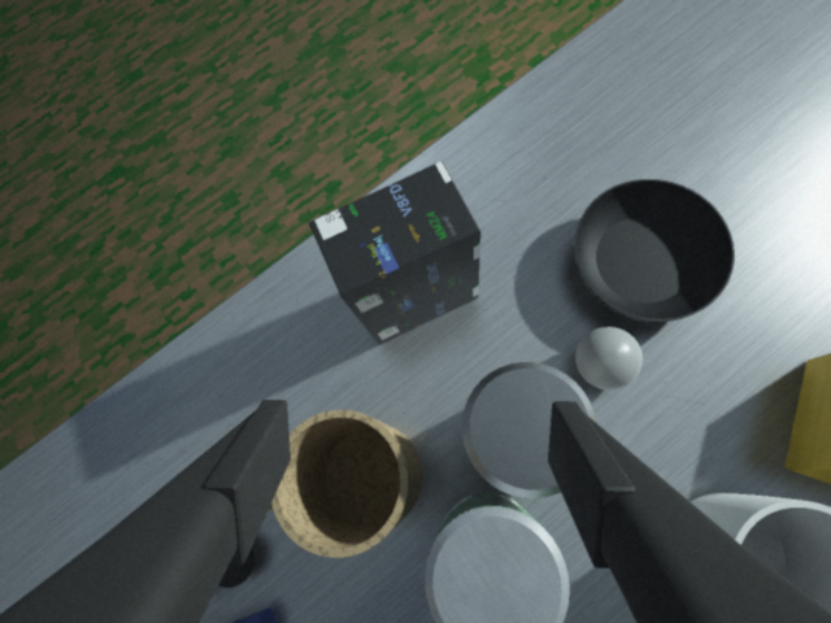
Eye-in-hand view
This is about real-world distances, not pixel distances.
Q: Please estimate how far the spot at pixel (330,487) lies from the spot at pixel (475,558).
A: roughly 16 centimeters
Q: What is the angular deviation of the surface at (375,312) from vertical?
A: roughly 0°
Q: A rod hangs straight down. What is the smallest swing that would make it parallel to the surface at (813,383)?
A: roughly 0°
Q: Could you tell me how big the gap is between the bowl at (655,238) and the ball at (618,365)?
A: roughly 1 centimeter
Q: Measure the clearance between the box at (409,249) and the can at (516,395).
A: roughly 7 centimeters
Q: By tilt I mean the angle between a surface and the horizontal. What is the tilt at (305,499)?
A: roughly 89°
